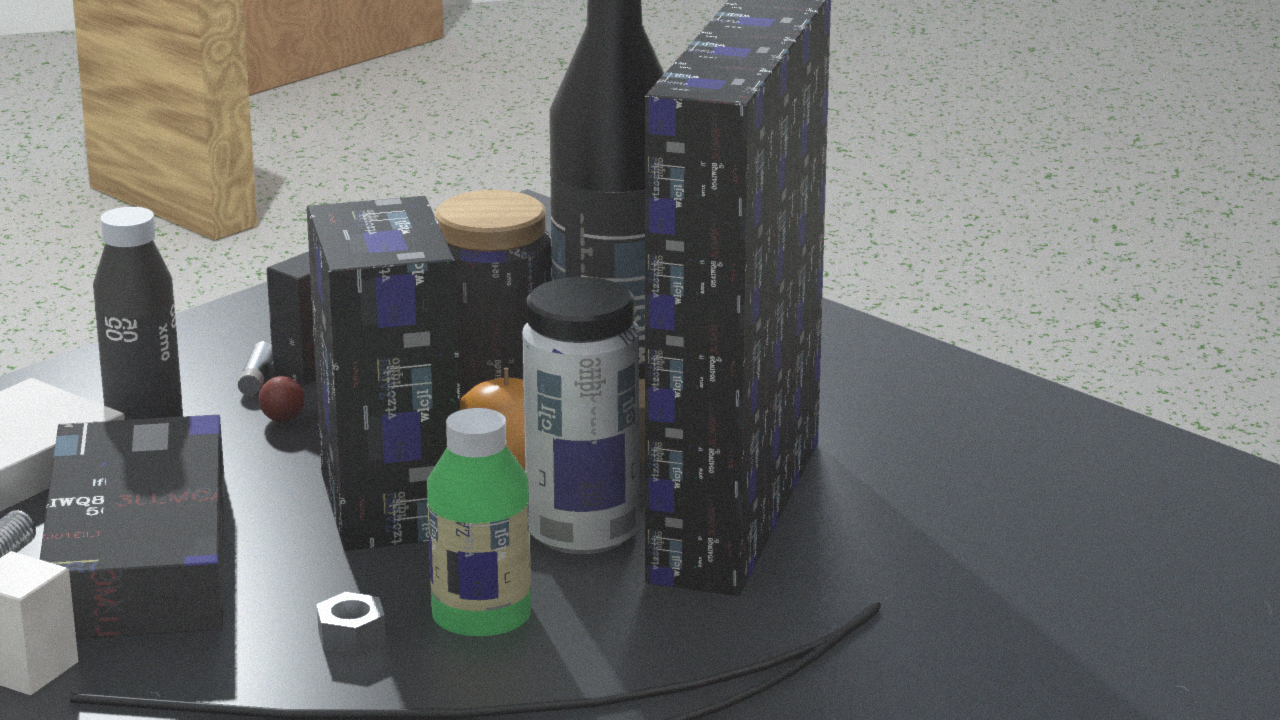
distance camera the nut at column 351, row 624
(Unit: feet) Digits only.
5
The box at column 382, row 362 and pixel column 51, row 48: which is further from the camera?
pixel column 51, row 48
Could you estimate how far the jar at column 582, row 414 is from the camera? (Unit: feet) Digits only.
5
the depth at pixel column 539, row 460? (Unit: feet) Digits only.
5
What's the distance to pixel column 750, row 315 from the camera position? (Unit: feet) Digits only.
5
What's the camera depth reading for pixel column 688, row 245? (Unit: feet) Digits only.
4
